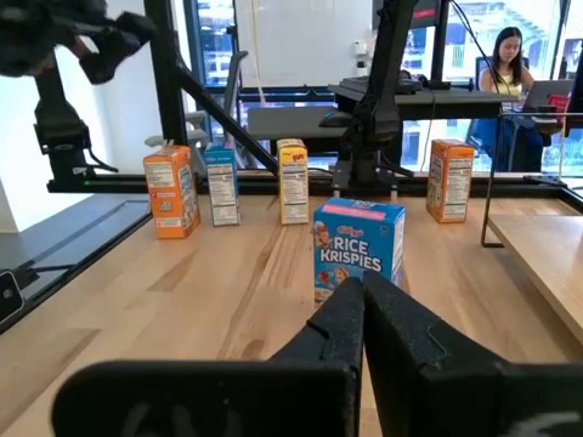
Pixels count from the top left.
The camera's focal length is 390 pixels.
(1) Give the depth of point column 504, row 319 relative to the camera.
Solution: 38.0 centimetres
(2) Which is further into the scene, point column 287, row 143 or point column 579, row 68?
Solution: point column 579, row 68
(3) Next: point column 442, row 208 or point column 480, row 283, which is closer to the camera?
Solution: point column 480, row 283
(4) Judging from the image, how far is point column 67, row 228 from point column 442, row 208?
Solution: 317.4 centimetres
(5) I'd like the distance from the camera to point column 299, row 308.
Solution: 42.0 centimetres
(6) What is the depth value of point column 67, row 228?
Solution: 312.3 centimetres
